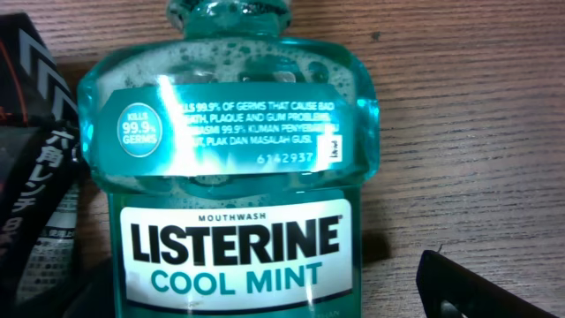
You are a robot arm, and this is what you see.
Q1. Is pixel (118, 38) less than 0.05 meters away from where the picture was taken?
(1) No
(2) Yes
A1. 1

Q2. Is pixel (358, 301) less than 0.04 meters away from where the picture was taken?
(1) Yes
(2) No
A2. 2

Q3. Is pixel (399, 121) less than 0.24 meters away from where the picture was taken?
(1) No
(2) Yes
A3. 2

